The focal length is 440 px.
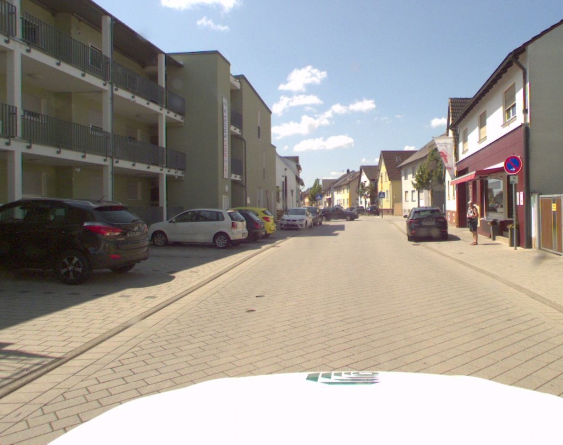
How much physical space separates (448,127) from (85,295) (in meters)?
29.8

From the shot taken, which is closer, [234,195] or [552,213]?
[552,213]

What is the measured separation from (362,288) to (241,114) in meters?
24.1

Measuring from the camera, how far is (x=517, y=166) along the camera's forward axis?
13206mm

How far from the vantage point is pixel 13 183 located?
14.7 meters

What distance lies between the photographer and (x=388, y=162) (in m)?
66.0

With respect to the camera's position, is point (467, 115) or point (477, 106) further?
point (467, 115)

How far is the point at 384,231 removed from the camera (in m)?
26.1

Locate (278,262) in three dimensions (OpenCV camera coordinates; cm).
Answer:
(-2, 106, 1238)

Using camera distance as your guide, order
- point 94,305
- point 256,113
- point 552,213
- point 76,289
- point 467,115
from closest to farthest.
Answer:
point 94,305, point 76,289, point 552,213, point 467,115, point 256,113

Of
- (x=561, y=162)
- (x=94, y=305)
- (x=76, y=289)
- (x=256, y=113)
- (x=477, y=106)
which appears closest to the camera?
(x=94, y=305)

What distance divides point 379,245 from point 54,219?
11389 mm

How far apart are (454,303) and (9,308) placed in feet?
21.8

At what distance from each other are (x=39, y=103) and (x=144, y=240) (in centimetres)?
1211

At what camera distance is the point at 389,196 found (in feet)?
214

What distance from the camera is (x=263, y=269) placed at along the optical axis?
1082 cm

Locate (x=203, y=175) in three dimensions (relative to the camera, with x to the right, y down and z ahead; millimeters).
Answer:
(-4268, -2644, 25971)

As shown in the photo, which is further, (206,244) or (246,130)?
(246,130)

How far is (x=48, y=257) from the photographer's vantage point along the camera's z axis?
9.42 meters

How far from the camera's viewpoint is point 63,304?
293 inches

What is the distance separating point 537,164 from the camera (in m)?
13.4

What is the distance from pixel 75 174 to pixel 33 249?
11257 mm

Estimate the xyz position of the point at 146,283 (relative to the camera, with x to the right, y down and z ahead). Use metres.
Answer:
(-2.56, 1.16, 9.17)
